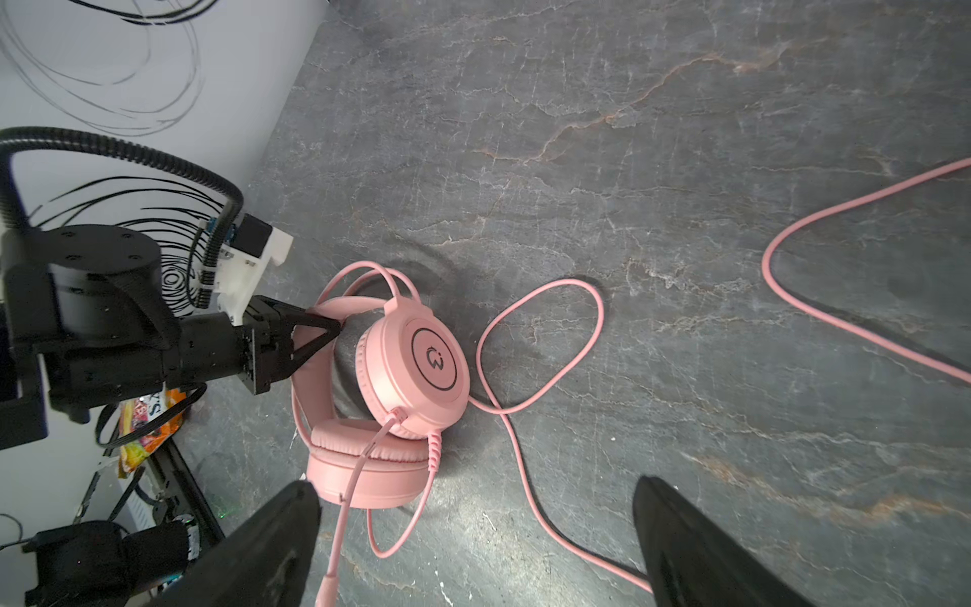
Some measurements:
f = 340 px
- Is the gripper more to the left than the pale pink over-ear headphones at column 369, row 469 is? True or false?
= False
- How far forward is the pale pink over-ear headphones at column 369, row 469, measured from the fingertips along where the gripper points? Use cm. Number only.
= 11.1
